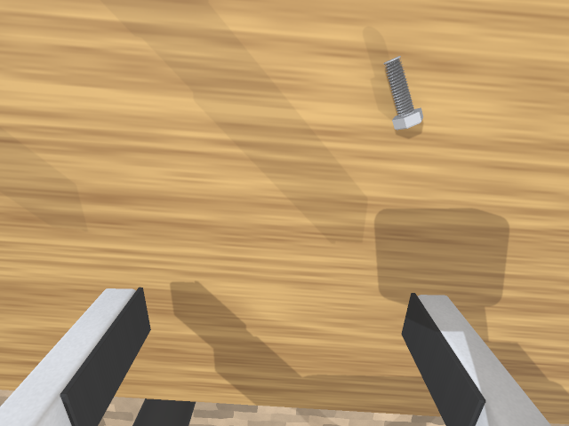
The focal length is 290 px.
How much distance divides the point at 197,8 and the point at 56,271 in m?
0.132

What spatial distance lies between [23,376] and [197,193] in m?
0.157

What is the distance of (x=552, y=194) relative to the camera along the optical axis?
0.123 metres

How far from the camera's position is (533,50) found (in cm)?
10.3

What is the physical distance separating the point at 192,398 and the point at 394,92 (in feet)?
0.623

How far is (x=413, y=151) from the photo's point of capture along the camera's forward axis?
117 mm

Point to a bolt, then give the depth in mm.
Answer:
(402, 97), 103 mm

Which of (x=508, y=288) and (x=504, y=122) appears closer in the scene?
(x=504, y=122)

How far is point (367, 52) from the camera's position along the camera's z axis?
10.4 centimetres

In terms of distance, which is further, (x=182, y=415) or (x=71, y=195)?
(x=182, y=415)

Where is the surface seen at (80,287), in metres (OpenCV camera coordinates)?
(-0.099, 0.036, 0.143)

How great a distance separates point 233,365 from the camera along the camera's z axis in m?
0.162

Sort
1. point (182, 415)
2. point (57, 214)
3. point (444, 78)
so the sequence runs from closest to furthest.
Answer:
1. point (444, 78)
2. point (57, 214)
3. point (182, 415)

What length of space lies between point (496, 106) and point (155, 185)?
0.137 m

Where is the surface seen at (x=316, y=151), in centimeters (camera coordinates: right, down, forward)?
(1.3, -2.5, 11.7)

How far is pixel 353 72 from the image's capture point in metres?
0.106

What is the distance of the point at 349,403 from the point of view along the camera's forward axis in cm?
17.2

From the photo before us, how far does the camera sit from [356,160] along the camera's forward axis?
0.388 feet
